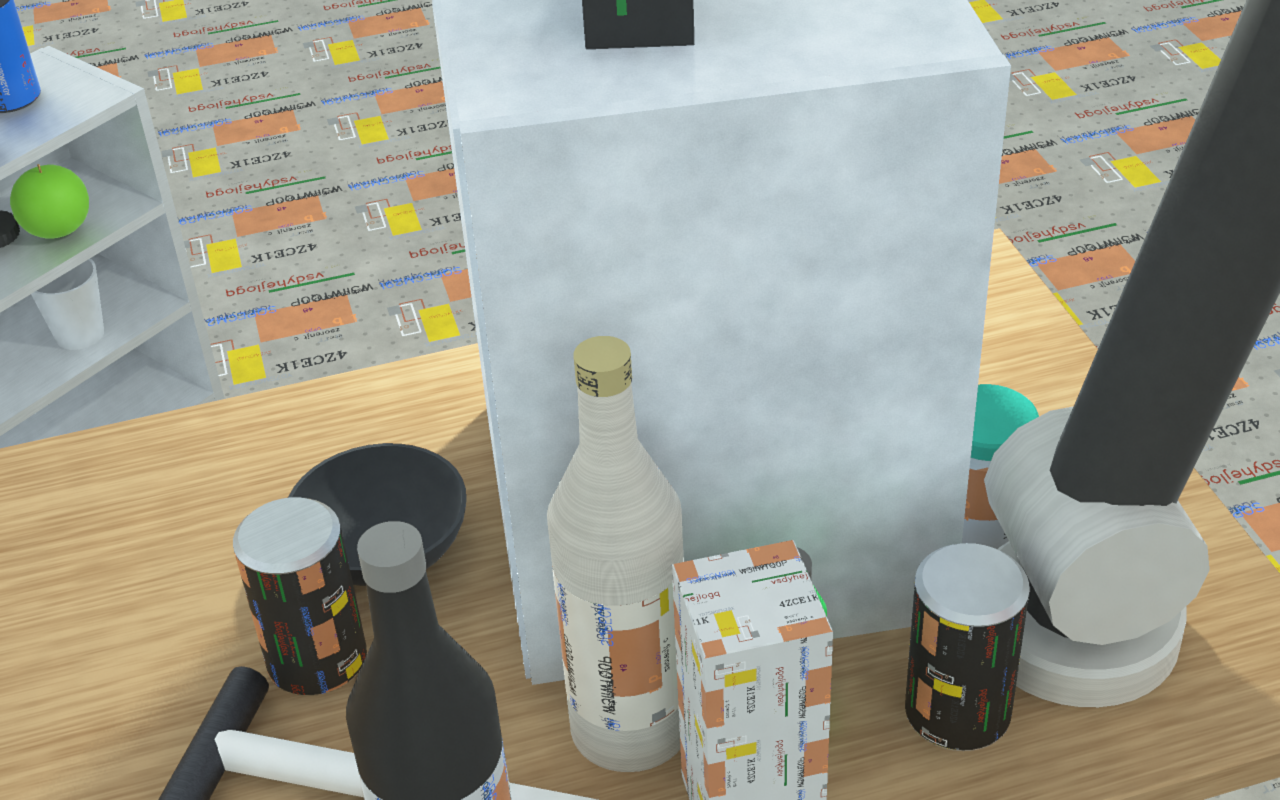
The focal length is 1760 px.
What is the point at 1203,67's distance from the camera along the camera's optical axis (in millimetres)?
3210

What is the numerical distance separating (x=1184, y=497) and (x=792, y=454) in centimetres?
35.6

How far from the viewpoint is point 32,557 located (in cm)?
125.3

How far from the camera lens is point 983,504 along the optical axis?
3.856ft

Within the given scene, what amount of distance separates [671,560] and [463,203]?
0.23 m

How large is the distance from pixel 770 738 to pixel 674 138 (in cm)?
33.0

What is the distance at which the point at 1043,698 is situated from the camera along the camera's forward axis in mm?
1109

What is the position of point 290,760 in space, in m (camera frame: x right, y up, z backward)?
(-0.213, -0.220, -1.075)

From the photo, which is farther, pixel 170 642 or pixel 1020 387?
pixel 1020 387

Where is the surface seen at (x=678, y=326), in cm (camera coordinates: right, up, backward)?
(2.1, 4.1, -97.2)

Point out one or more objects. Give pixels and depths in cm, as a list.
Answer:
- bottle (419, 689): 85.5 cm
- can (301, 595): 108.0 cm

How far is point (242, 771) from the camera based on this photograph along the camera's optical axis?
42.77 inches

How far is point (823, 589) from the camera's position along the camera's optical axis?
1129mm

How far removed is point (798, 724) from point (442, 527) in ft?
1.21

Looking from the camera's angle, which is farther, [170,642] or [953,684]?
[170,642]

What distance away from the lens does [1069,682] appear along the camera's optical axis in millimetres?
1092

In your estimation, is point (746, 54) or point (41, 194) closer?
point (746, 54)

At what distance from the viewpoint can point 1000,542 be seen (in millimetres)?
1200
